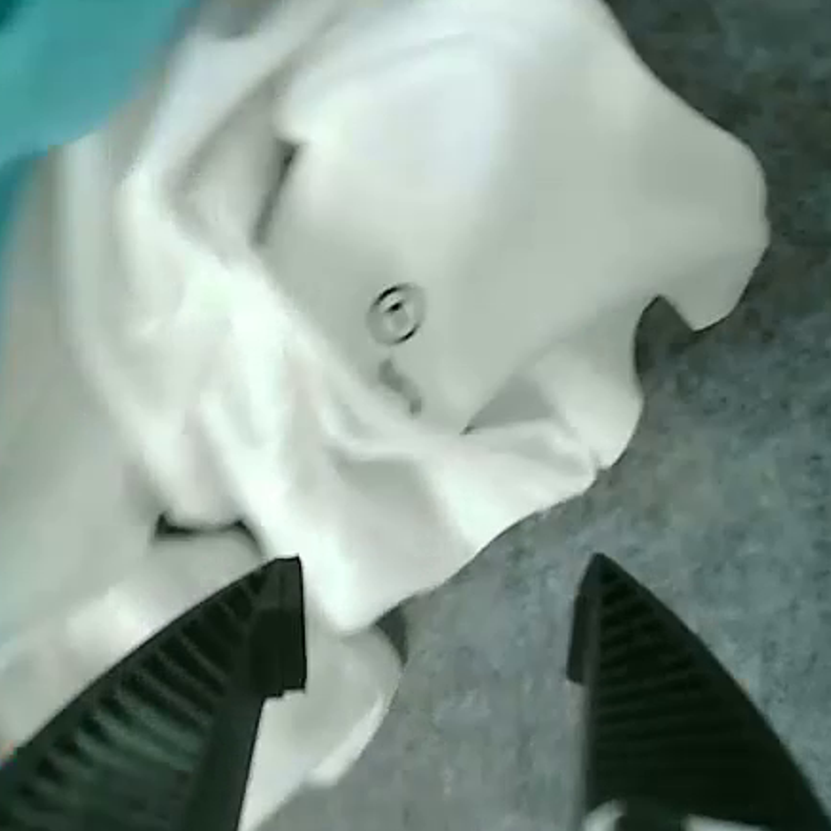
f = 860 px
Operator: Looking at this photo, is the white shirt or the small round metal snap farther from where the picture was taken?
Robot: The small round metal snap.
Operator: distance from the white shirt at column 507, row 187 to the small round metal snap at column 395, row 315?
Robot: 0.036 meters.
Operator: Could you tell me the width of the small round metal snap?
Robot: 0.012 meters.
